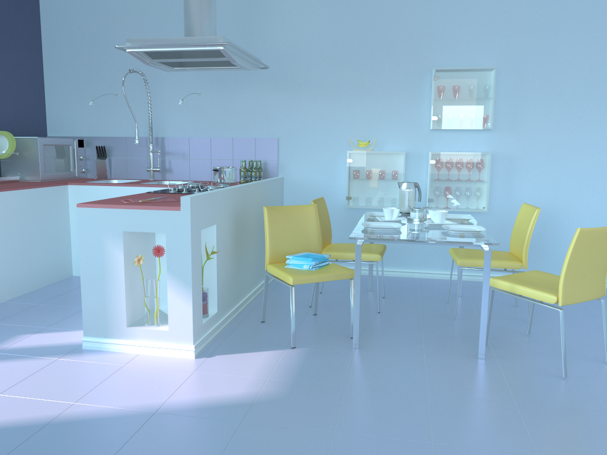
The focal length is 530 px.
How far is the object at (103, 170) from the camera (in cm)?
462.9
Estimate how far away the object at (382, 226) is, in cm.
298.4
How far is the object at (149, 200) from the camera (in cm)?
277.0
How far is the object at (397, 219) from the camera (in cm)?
325.7
